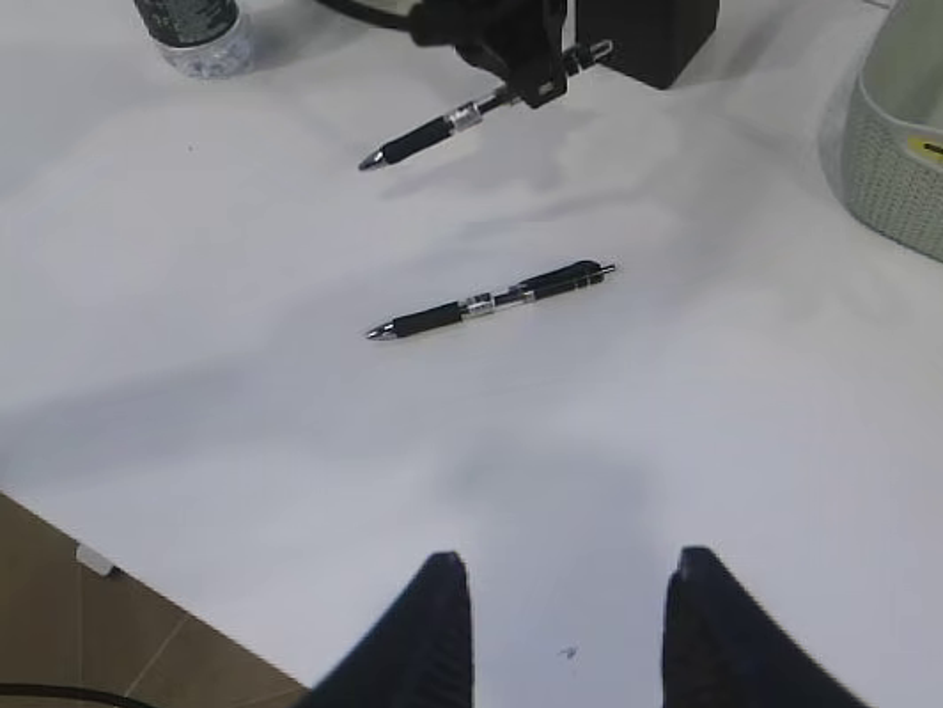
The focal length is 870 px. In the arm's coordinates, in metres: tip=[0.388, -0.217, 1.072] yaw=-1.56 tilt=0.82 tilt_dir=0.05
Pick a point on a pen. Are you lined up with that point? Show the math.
Pen: pixel (585, 274)
Going straight down, the gripper lands at: (576, 700)
Offset right in the image ~ 0.009 m
Offset up in the image ~ 0.233 m
Image right, in the arm's axes = (cos(yaw), sin(yaw)) = (cos(-1.56), sin(-1.56)) = (0.011, -1.000)
Image up, in the arm's axes = (-sin(yaw), cos(yaw)) = (1.000, 0.011)
Move = offset right * image right + offset up * image up = 0.009 * (0.011, -1.000) + 0.233 * (1.000, 0.011) = (0.233, -0.006) m
New position = tip + move = (0.388, -0.217) + (0.233, -0.006) = (0.621, -0.223) m
Length of the move = sqrt(0.233**2 + (-0.006)**2) = 0.233 m
Lined up (within 0.02 m)? 0.233 >= 0.02, so no
